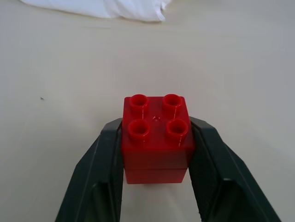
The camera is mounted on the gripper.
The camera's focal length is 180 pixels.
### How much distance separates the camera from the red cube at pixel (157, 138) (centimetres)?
roughly 7.5 cm

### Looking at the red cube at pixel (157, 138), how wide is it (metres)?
roughly 0.030 m

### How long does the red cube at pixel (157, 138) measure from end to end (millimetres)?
roughly 43 mm

